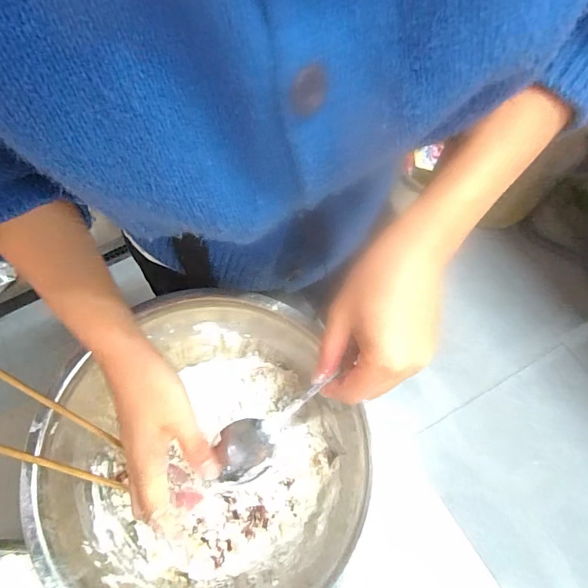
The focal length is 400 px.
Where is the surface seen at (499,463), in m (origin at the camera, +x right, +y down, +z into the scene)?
(0.594, 0.497, 1.160)

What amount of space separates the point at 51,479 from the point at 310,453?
22.5 centimetres

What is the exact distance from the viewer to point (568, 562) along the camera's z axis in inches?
42.22

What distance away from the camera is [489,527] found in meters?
1.072

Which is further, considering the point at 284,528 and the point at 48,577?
the point at 284,528

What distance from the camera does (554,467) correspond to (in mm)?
1177

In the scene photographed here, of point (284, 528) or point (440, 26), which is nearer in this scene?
point (440, 26)

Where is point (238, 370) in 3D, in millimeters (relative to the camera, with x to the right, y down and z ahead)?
(-61, 84, 422)

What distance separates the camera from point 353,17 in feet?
0.551

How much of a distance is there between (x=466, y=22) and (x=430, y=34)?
13 millimetres

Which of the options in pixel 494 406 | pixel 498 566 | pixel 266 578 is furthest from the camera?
pixel 494 406

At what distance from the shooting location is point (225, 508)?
37.0cm

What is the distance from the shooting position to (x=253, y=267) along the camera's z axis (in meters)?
0.363

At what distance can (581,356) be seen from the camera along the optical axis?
1.287 metres

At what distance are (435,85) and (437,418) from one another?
1178 mm

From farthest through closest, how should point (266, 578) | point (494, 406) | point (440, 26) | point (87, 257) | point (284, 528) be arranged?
point (494, 406) → point (284, 528) → point (266, 578) → point (87, 257) → point (440, 26)

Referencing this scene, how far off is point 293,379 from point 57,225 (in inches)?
9.86

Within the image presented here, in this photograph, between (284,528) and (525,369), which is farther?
(525,369)

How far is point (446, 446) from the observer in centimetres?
115.7

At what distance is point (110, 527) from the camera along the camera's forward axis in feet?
1.094

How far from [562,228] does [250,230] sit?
145.2 centimetres

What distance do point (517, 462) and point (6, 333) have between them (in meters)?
1.607

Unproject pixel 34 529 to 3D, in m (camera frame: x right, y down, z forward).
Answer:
(-0.191, 0.173, 0.270)
